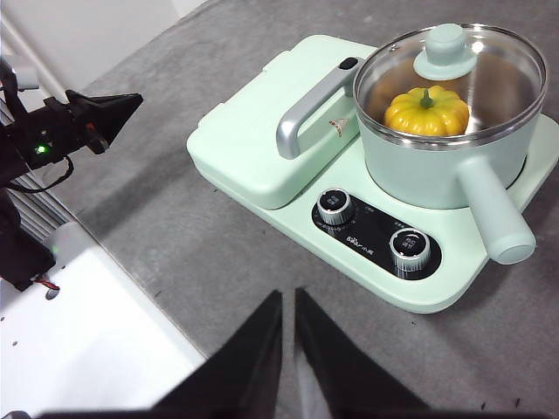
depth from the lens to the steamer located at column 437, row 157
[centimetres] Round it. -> Around 32 cm
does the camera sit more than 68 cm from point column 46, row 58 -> Yes
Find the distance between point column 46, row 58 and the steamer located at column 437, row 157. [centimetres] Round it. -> Around 145 cm
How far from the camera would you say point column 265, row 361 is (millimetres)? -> Around 85 mm
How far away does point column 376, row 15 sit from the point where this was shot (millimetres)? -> Around 705 mm
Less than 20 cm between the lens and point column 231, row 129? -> No
